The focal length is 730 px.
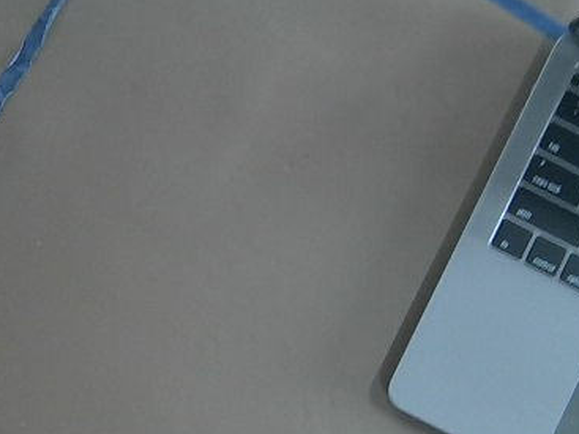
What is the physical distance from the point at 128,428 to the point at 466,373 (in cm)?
17.0

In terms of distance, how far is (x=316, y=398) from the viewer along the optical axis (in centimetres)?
36.4

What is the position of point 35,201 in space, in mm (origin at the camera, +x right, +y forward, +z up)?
(-126, 358, 8)

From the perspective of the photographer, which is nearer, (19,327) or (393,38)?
(19,327)

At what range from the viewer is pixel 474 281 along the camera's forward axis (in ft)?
1.23

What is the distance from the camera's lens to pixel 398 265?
0.38m

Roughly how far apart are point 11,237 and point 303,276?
0.479ft

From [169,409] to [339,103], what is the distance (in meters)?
0.18

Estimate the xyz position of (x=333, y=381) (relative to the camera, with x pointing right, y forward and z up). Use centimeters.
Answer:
(2.2, 36.6, -8.2)

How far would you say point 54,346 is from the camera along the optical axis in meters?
0.35

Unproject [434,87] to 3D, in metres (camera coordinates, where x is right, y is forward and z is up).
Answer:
(0.074, 0.385, 0.066)

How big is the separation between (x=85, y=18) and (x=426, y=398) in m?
0.26

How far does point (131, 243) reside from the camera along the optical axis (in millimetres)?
361

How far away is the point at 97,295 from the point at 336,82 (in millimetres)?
162

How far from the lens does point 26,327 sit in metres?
0.35

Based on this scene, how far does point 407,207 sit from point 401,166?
21 millimetres

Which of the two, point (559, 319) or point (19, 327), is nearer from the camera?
point (19, 327)

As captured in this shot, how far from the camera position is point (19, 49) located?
0.36 m

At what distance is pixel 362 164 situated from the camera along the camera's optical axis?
0.38 metres

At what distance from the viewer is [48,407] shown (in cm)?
34.9
